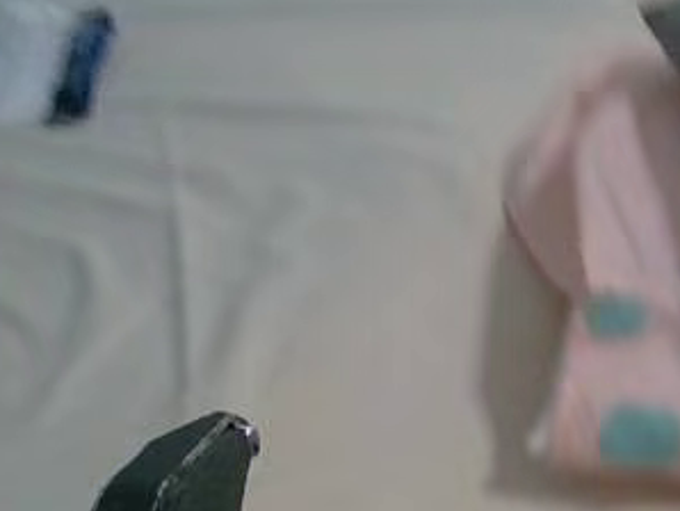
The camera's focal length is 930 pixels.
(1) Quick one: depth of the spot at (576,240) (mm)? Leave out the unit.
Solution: 514
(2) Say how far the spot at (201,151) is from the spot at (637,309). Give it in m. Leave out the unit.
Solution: 0.469
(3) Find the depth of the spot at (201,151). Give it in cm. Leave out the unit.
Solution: 83.3
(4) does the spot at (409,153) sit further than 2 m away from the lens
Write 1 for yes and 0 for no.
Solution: 0
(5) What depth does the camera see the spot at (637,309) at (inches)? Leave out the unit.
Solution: 18.3
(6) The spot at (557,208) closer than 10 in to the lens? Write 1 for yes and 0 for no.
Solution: 0
